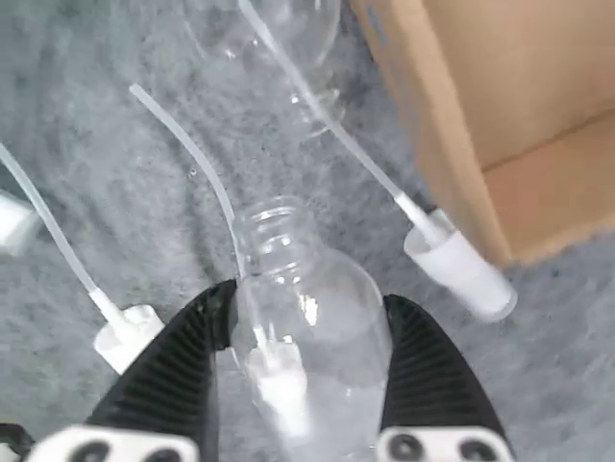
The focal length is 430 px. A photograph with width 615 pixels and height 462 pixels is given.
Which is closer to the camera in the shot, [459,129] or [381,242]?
[459,129]

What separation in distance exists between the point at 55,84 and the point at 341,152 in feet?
0.306

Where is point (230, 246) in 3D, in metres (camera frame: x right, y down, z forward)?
(-0.032, 0.006, 0.160)

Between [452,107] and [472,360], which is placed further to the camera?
[472,360]

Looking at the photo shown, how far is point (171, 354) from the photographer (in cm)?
10.0

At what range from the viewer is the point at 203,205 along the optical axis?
15.3 cm

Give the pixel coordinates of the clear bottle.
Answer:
(274,236)

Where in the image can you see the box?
(461, 115)

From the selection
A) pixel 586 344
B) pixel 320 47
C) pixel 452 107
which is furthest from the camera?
pixel 586 344

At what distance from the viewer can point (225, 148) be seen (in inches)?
5.75

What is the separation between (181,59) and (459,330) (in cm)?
14.5

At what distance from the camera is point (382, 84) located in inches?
5.52

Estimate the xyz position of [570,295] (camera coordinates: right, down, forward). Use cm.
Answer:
(10.3, 2.5, 17.6)

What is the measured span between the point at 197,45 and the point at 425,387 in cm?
11.6

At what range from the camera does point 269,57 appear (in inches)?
5.33

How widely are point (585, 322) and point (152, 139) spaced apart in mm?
184

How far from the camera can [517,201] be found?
0.400ft

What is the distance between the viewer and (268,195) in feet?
0.502

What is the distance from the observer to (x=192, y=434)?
83mm
